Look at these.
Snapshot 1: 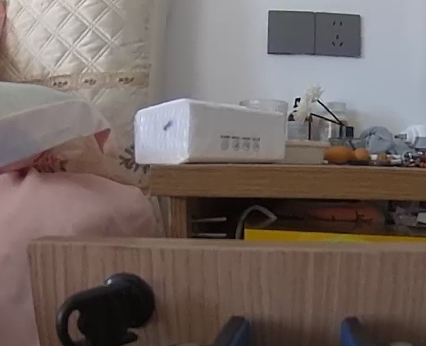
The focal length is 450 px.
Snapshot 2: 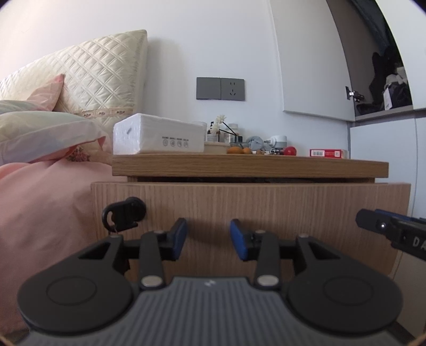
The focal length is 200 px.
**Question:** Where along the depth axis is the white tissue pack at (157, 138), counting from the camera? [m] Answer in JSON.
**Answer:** {"value_m": 0.267}

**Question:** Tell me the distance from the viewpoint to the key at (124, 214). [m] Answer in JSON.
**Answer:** {"value_m": 0.139}

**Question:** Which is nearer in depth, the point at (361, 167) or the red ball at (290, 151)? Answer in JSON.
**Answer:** {"value": "point at (361, 167)"}

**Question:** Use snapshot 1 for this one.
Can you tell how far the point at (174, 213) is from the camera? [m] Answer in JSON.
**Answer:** {"value_m": 0.375}

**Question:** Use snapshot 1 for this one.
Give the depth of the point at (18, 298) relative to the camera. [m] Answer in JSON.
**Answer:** {"value_m": 0.273}

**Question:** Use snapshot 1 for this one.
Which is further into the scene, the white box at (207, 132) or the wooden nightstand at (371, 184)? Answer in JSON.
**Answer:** {"value": "white box"}

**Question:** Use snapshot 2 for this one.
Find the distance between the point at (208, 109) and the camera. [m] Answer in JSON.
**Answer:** {"value_m": 0.652}

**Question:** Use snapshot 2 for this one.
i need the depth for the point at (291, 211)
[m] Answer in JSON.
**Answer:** {"value_m": 0.158}

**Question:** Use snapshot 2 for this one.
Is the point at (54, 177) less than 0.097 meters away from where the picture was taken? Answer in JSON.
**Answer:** {"value": false}

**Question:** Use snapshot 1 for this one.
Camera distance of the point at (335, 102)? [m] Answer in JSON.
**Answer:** {"value_m": 0.720}

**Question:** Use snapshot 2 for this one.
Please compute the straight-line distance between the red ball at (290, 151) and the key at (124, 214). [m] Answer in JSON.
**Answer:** {"value_m": 0.411}

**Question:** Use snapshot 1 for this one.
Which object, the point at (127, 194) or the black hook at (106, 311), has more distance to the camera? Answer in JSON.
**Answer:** {"value": "point at (127, 194)"}

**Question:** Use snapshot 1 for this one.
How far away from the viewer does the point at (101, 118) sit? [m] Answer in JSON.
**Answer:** {"value_m": 0.526}

